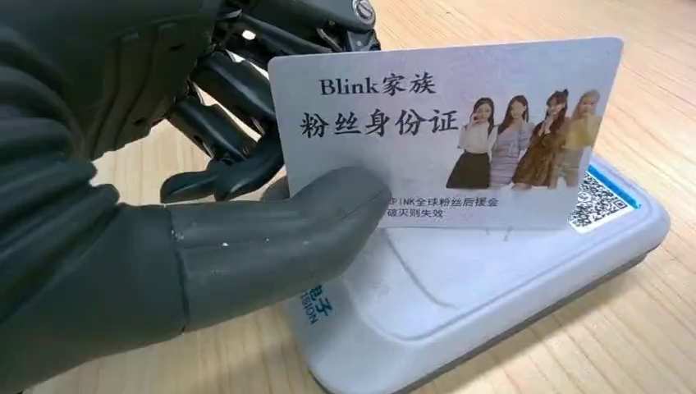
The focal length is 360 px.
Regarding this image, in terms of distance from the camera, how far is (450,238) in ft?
0.360

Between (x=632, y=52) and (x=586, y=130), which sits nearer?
(x=586, y=130)

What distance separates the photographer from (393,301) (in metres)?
0.098

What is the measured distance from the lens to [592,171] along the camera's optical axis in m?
0.114

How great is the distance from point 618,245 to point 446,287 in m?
0.051

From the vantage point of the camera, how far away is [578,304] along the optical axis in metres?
0.114

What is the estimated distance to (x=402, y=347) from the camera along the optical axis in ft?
0.296

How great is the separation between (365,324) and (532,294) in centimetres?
4.6

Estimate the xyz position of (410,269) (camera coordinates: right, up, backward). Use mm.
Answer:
(18, -20, -103)

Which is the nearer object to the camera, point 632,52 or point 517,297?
point 517,297

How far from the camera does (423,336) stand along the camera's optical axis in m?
0.091

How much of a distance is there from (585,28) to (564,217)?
16.9 cm

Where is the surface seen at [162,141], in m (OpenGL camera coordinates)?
(-0.101, 0.032, -0.195)

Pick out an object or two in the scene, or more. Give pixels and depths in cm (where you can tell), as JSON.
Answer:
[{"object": "pale grey slab-shaped sensor", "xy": [492, 279], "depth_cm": 9.8}, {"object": "white printed plastic card", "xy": [460, 131]}]

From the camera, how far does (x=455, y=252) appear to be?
0.105m

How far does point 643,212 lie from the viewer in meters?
0.103
